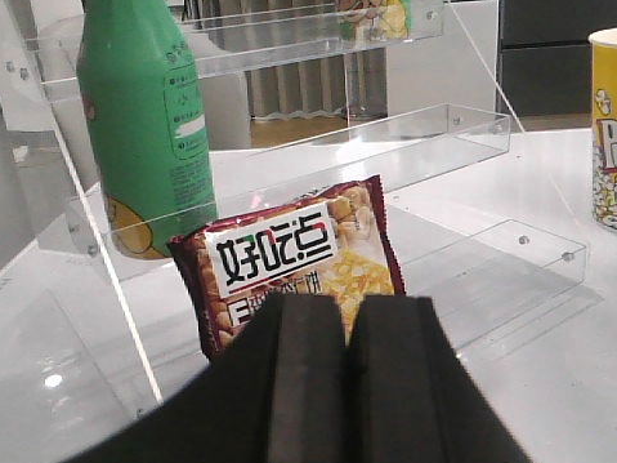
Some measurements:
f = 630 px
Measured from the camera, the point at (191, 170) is 0.378 m away.
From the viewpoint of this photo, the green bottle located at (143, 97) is 0.351 m away.
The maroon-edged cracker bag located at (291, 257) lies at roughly 0.373 m from the camera.
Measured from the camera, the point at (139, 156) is 0.363 m away.
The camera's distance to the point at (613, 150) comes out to 0.550 m.
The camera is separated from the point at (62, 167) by 0.385 m.
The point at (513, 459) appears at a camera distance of 0.074 m.
